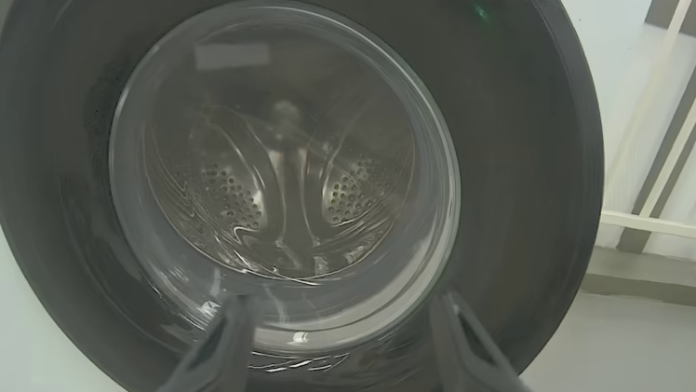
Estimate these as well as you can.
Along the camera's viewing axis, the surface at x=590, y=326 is 123.0 cm out.
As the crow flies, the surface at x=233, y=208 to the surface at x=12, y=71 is 21.0 cm.
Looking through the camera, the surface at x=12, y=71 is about 33.2 cm away.
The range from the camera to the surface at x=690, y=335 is 125.7 cm.
